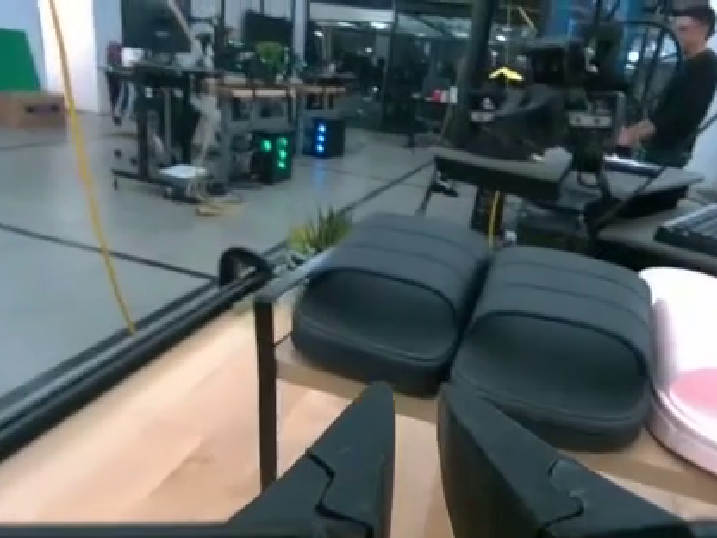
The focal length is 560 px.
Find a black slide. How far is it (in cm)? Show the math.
Pixel: (555, 354)
Edges: (474, 314), (648, 379)
Size in pixels = √((648 − 474)² + (379 − 314)²) = 186 px
Physical size ≈ 8.6 cm
Distance = focal length × physical size / size in pixels = 560 × 8.6 / 186 = 25.9 cm
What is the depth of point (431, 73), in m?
5.567
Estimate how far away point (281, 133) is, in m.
5.160
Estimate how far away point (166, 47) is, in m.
4.656
